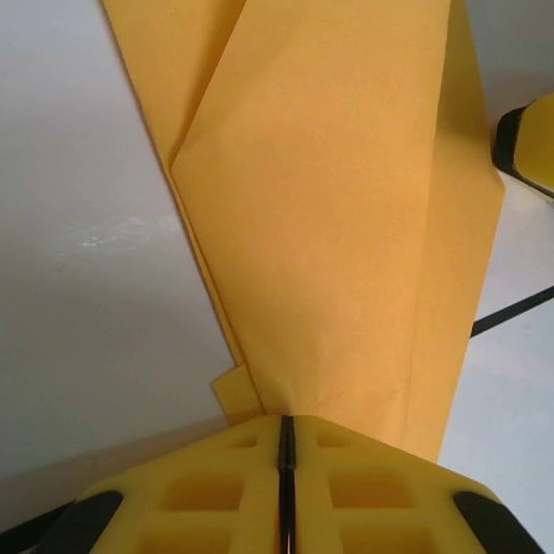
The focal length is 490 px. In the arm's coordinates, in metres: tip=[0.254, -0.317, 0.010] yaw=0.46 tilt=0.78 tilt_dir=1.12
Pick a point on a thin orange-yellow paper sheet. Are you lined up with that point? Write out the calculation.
Thin orange-yellow paper sheet: at (290, 81)
Spot straight below the gripper: (279, 433)
Offset right in the image ~ -0.004 m
Offset up in the image ~ 0.066 m
Image right, in the arm's axes = (cos(yaw), sin(yaw)) = (cos(0.46), sin(0.46)) = (0.896, 0.444)
Image up, in the arm's axes = (-sin(yaw), cos(yaw)) = (-0.444, 0.896)
Move = offset right * image right + offset up * image up = -0.004 * (0.896, 0.444) + 0.066 * (-0.444, 0.896) = (-0.033, 0.057) m
Goal = tip + move = (0.254, -0.317) + (-0.033, 0.057) = (0.221, -0.260) m
Distance to move = sqrt((-0.033)**2 + 0.057**2) = 0.066 m
Lined up (within 0.02 m)? 0.066 >= 0.02, so no
